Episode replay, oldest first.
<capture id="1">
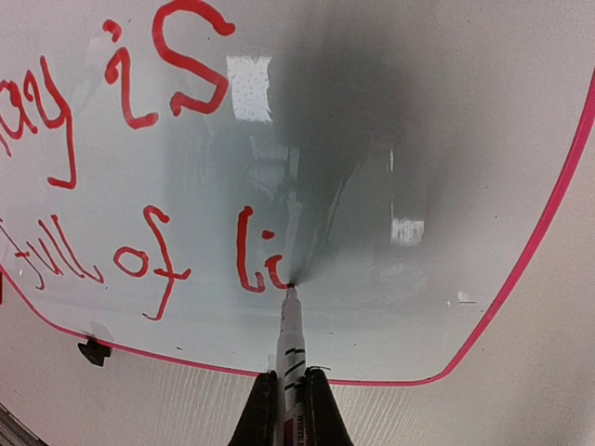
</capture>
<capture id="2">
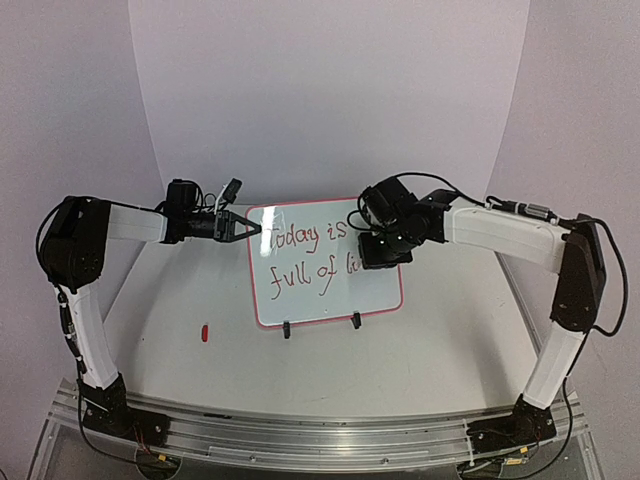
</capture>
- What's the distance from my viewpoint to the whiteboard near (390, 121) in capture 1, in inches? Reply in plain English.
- About 3.5 inches.
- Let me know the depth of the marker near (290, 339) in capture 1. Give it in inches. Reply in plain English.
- Looks like 4.3 inches.
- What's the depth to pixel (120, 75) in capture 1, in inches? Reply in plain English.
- The camera is 3.5 inches from pixel (120, 75) in capture 1.
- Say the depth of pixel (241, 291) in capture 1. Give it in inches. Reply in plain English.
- I'd say 5.9 inches.
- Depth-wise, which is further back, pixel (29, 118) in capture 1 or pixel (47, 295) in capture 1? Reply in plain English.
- It would be pixel (47, 295) in capture 1.
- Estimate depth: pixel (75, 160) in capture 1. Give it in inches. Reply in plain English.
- Depth: 4.4 inches.
